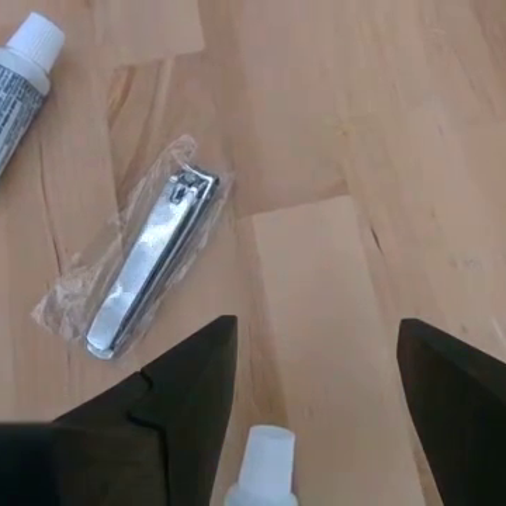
Were the bagged silvery nail clipper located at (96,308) moved across to the gripper's other side, would it appear left of the gripper in the image?
(A) yes (B) no
(B)
Is less or more of the bagged silvery nail clipper found on the photo's right half than on its left half?
(A) less (B) more
(A)
